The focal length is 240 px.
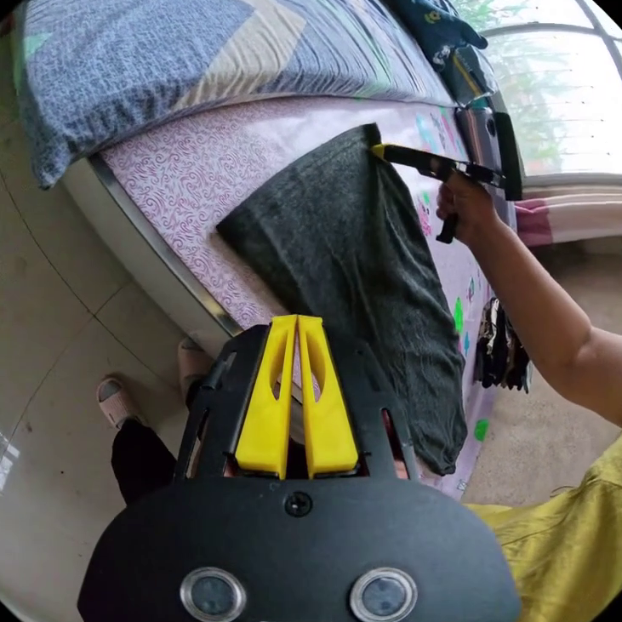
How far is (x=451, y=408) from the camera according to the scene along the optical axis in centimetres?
64.7

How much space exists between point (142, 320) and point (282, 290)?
74.1 cm

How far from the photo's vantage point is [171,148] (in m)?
0.152

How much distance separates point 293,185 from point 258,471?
0.242 m

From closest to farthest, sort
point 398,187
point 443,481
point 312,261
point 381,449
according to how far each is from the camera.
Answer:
point 381,449, point 312,261, point 398,187, point 443,481

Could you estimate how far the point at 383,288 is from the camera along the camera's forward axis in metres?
0.351

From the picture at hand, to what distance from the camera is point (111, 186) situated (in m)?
0.123

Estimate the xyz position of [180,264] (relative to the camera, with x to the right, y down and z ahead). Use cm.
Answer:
(-10.1, -3.7, 16.9)

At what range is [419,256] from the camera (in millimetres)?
420

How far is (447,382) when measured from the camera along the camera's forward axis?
1.881 feet

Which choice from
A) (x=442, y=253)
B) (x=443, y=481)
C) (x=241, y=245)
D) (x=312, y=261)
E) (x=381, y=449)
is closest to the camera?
(x=381, y=449)

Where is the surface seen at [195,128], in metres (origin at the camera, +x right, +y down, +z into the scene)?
(-0.101, -0.162, 0.162)

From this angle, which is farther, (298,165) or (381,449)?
(298,165)

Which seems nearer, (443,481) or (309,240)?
(309,240)

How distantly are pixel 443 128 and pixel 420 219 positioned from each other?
0.681 m

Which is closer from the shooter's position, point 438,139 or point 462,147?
point 438,139

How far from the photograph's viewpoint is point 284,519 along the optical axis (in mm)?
41

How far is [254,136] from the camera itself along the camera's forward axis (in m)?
0.205

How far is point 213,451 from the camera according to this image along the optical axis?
60 mm

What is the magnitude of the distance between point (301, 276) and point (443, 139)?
3.070ft

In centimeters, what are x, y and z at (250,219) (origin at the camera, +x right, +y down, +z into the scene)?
(-5.1, -7.8, 19.4)

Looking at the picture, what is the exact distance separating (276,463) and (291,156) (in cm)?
28.0

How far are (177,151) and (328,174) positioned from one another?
6.77 inches
